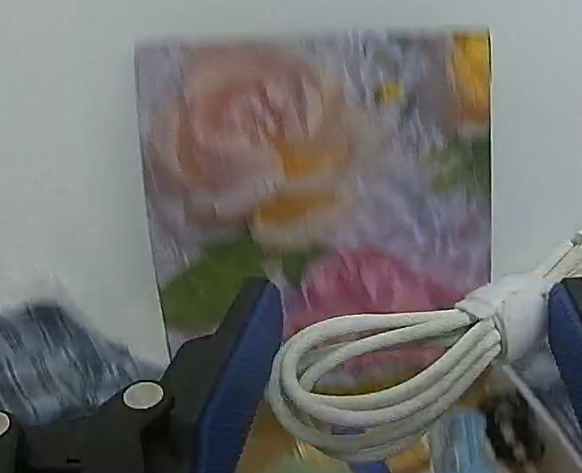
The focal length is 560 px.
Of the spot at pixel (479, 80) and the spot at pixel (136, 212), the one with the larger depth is the spot at pixel (136, 212).
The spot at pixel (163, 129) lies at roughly 17.2 in from the camera.
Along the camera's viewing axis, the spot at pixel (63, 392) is 16.9 in out.
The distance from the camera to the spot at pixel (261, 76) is 16.6 in.
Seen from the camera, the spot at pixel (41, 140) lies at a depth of 17.8 in.
